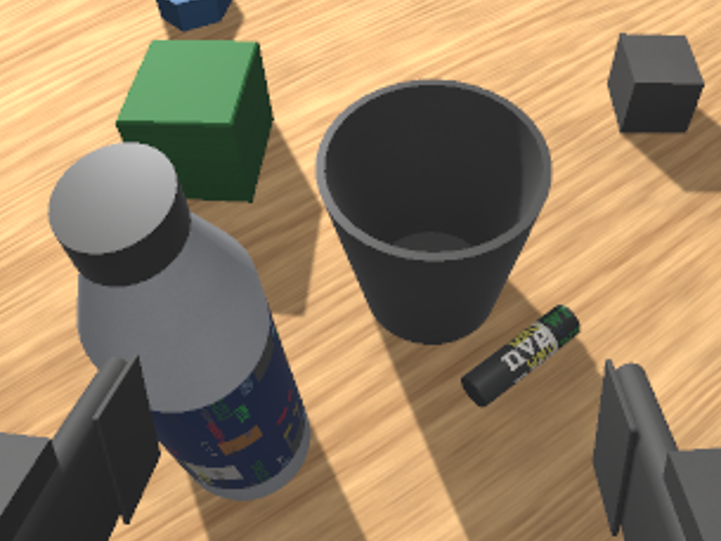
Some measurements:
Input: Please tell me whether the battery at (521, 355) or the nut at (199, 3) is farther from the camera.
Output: The nut.
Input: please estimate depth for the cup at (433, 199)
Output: About 30.6 cm.
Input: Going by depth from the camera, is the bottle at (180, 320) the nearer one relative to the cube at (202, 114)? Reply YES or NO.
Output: YES.
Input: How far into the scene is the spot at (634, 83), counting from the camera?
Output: About 32.0 cm.
